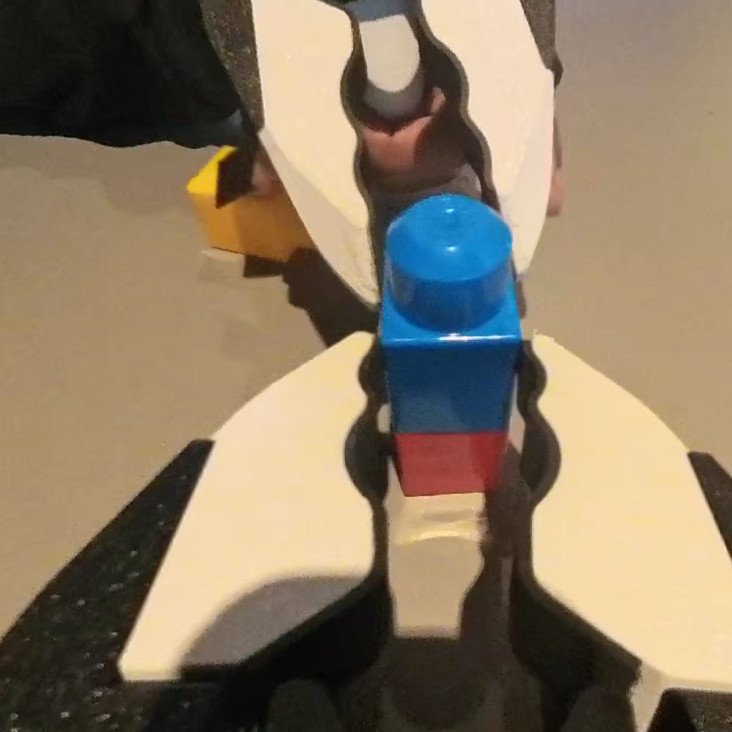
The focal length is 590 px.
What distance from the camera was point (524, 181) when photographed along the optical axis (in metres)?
0.149

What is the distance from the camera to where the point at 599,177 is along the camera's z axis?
282 mm

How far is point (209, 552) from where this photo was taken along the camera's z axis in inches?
3.01

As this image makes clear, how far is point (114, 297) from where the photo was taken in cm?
26.3

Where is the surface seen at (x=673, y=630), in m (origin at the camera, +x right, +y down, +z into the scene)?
(0.034, 0.029, 0.060)

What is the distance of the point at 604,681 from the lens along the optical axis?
61mm

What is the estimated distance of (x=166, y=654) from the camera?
0.215ft

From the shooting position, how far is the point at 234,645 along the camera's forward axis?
2.56 inches

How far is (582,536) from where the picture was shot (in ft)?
0.237

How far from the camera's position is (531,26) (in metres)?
0.157

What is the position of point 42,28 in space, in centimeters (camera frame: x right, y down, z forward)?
(-15.0, -16.1, 31.3)

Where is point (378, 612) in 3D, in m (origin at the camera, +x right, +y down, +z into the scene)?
(0.002, 0.032, 0.076)

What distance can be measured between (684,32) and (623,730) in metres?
0.446
